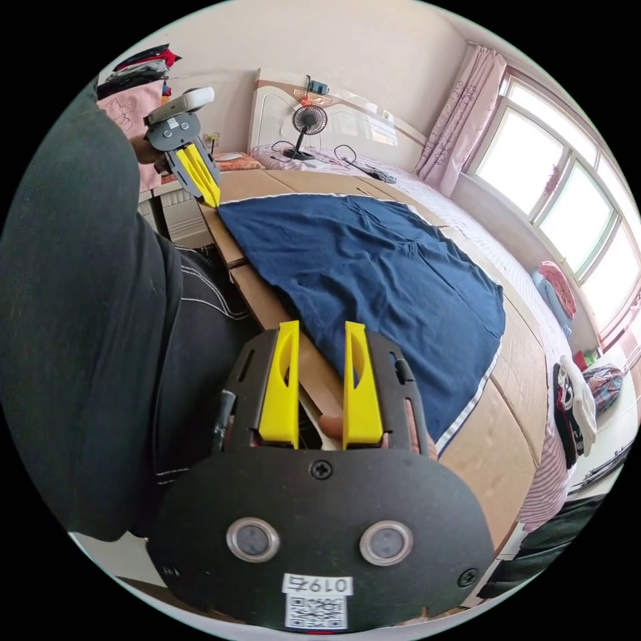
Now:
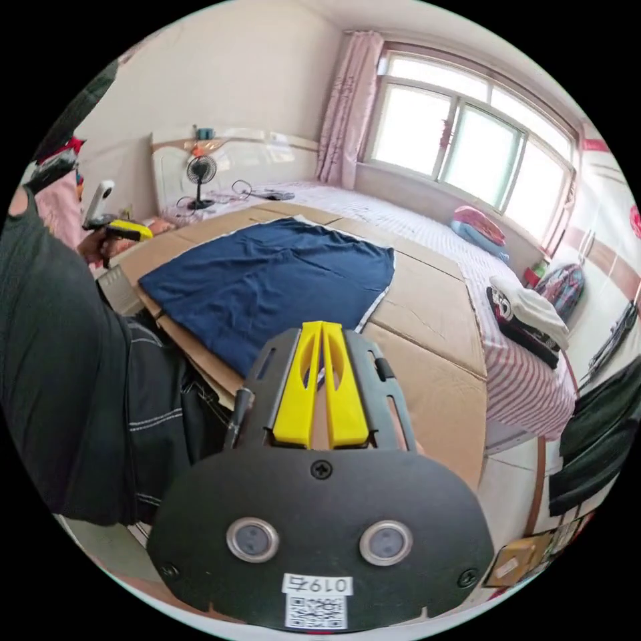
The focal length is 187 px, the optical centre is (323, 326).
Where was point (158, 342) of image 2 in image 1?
[224, 308]
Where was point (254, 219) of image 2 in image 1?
[361, 190]
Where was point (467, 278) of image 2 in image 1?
[544, 345]
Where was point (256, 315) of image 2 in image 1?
[384, 318]
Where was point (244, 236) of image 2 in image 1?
[356, 204]
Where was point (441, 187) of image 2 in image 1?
[535, 231]
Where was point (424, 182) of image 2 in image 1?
[520, 219]
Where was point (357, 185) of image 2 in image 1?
[454, 195]
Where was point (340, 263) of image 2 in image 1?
[461, 284]
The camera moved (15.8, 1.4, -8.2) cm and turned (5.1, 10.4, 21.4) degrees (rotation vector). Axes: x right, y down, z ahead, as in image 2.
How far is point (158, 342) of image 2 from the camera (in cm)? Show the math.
In image 1: (224, 308)
Lens distortion: too large to triangulate
Depth by eye ≈ 27.4 cm
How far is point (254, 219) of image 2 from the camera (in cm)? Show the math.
In image 1: (361, 190)
Lens distortion: too large to triangulate
Depth by eye ≈ 74.3 cm
